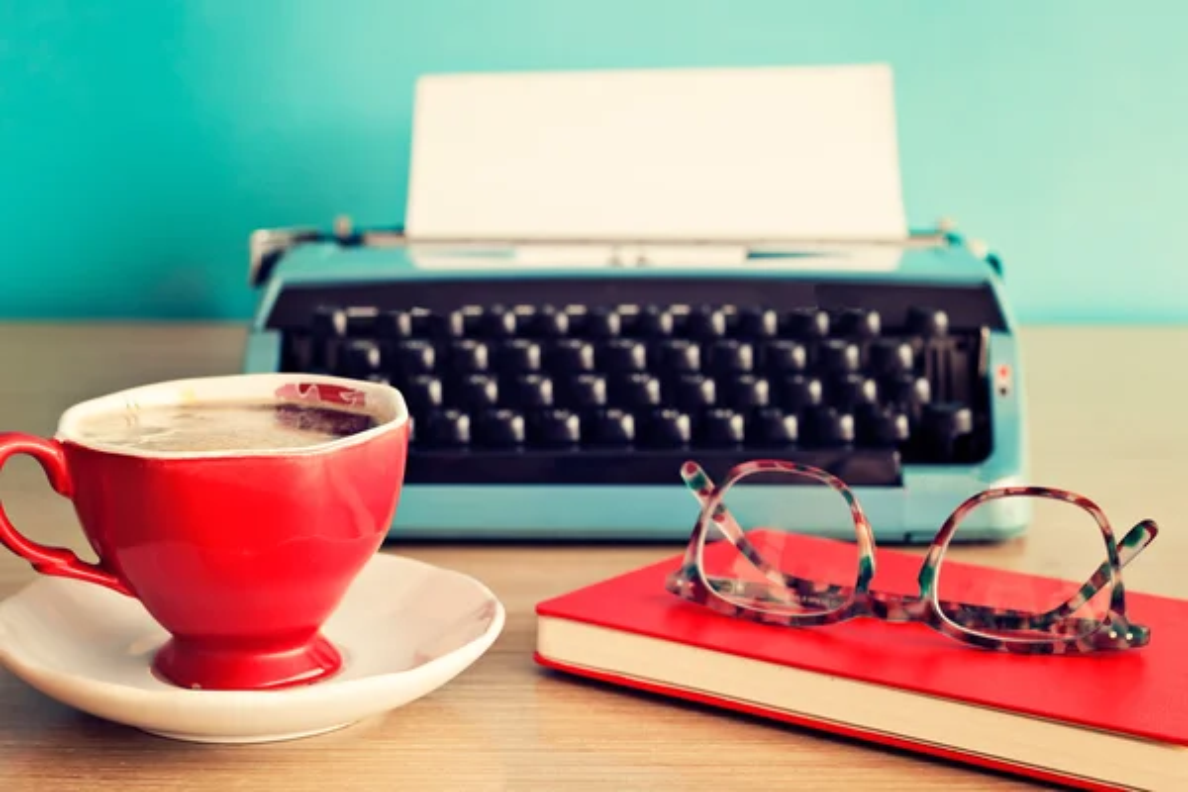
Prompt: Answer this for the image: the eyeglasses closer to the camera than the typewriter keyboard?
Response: yes

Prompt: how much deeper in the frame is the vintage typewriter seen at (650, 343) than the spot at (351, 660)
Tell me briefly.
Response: Looks like 24.2 centimetres.

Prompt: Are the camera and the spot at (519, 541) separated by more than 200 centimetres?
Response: no

